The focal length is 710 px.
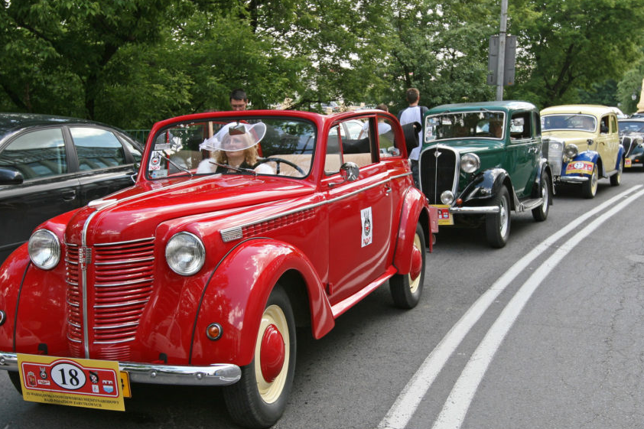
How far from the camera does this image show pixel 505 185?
9.76 metres

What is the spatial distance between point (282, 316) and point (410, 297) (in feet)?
8.08

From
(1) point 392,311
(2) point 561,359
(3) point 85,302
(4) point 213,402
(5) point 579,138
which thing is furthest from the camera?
(5) point 579,138

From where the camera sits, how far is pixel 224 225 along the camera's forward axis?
12.0 ft

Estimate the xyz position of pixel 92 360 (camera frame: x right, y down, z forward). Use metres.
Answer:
(-1.08, 0.69, 3.31)

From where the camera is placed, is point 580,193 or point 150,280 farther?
point 580,193

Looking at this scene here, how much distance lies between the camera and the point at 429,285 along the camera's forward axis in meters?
7.26

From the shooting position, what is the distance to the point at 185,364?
3.37m

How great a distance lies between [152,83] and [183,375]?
10373 millimetres

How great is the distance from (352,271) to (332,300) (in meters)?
0.36

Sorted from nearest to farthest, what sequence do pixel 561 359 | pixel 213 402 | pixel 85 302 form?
1. pixel 85 302
2. pixel 213 402
3. pixel 561 359

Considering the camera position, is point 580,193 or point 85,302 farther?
point 580,193

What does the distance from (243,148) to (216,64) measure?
10.9 meters

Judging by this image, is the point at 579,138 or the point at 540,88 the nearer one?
the point at 579,138

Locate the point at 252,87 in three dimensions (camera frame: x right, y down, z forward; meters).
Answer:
(-1.50, -2.72, 15.23)

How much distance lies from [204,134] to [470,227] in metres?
5.60

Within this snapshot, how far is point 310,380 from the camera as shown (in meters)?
4.56

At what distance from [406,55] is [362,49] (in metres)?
8.35

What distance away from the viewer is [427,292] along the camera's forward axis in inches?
275

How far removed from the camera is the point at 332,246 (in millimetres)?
4729

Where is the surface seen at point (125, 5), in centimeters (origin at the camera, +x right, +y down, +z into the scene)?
(-281, -298, 1015)

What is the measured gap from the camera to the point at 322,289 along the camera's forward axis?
4282 millimetres

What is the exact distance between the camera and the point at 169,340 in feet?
11.1
